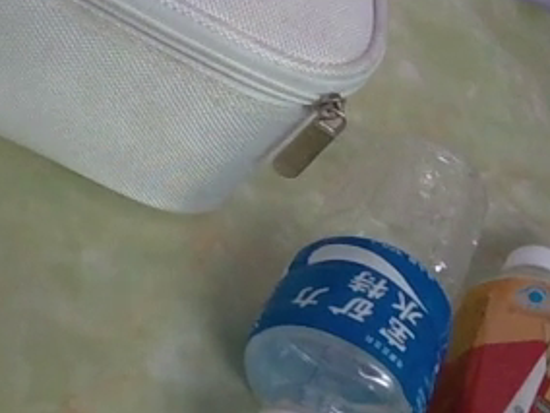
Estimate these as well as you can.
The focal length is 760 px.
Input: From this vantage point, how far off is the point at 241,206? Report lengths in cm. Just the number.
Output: 32.3
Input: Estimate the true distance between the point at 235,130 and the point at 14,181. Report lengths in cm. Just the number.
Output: 8.3
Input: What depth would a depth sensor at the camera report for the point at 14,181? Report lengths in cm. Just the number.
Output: 26.8
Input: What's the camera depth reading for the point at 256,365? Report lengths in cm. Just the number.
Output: 25.9
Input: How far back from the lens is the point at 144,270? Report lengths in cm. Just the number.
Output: 28.0
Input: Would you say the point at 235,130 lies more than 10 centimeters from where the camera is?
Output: Yes
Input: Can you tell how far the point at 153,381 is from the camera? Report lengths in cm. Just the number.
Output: 26.1
